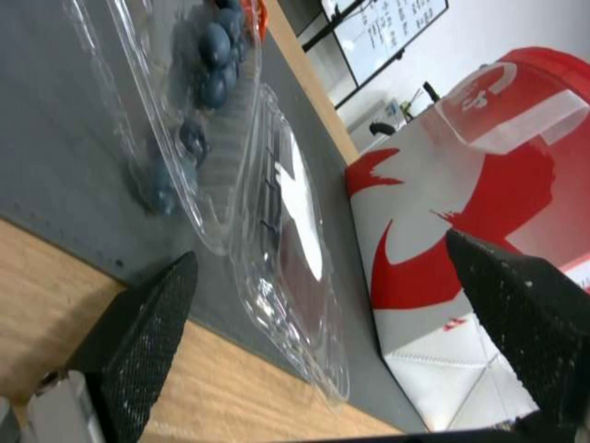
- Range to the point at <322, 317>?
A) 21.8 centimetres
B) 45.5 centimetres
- A
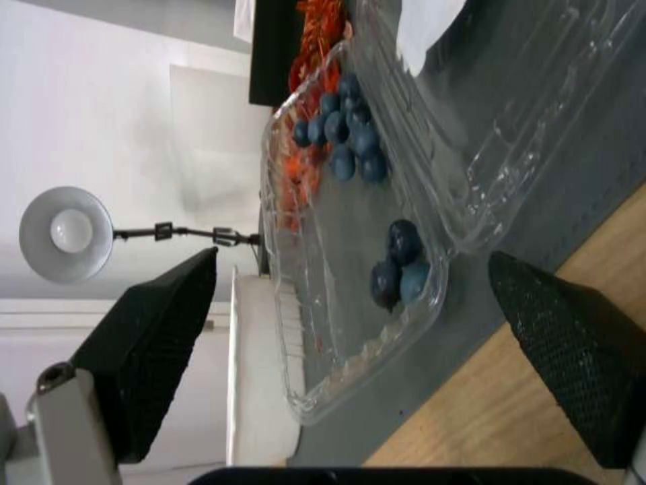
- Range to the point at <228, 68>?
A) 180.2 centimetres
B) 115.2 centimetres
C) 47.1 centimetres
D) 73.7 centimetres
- D
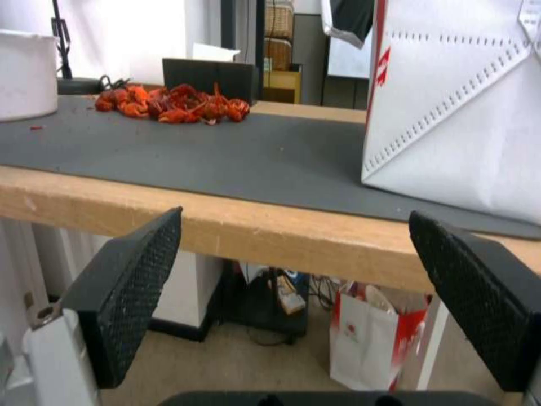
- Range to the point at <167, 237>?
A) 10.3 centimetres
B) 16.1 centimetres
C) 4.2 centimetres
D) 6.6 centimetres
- A
